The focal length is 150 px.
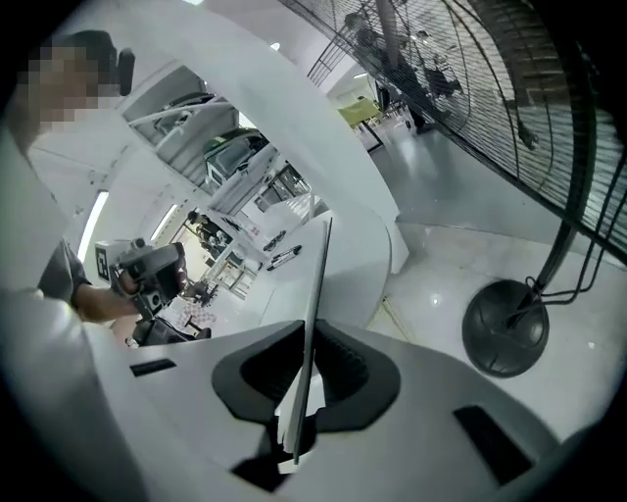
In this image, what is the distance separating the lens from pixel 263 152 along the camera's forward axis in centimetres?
67.4

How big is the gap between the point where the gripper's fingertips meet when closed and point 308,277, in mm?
223

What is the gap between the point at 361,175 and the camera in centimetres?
63.6

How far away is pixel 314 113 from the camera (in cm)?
48.4

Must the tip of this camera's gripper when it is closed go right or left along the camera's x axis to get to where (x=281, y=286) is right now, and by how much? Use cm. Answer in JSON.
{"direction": "left", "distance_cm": 8.0}

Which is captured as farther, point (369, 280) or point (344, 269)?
point (344, 269)

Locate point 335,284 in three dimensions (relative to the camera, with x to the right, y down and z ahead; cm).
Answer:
(3.8, 6.8, 25.3)

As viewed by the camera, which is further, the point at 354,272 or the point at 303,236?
the point at 303,236

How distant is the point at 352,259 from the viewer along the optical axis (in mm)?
265

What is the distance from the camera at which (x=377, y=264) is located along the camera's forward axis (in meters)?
0.22

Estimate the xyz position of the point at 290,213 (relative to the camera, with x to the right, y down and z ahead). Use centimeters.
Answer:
(-18.7, -26.1, 115.2)

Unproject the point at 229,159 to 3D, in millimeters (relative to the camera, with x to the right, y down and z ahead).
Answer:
(-424, -436, 623)

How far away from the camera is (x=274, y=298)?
14.51 inches

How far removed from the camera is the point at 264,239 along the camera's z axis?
1.09 m

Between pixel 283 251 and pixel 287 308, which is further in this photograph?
pixel 283 251

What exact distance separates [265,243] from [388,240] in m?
0.88

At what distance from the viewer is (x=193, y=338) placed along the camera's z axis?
4.154 ft

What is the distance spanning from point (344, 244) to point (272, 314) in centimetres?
23.3

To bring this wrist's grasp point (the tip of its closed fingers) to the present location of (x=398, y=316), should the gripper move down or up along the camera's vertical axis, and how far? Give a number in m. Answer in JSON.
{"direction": "down", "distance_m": 0.348}

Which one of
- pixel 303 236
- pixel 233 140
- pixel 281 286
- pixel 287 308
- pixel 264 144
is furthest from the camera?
pixel 264 144

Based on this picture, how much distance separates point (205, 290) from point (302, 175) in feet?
14.90

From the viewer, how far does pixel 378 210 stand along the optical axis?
720 mm

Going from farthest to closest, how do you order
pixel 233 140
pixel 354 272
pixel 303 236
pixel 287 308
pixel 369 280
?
pixel 233 140 → pixel 303 236 → pixel 287 308 → pixel 354 272 → pixel 369 280

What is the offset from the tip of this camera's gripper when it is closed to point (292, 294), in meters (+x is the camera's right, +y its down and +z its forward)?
(-0.042, 0.058, 0.219)

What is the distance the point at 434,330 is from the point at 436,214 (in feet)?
1.91

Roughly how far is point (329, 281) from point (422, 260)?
33.96 inches

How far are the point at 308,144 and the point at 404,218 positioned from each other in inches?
24.67
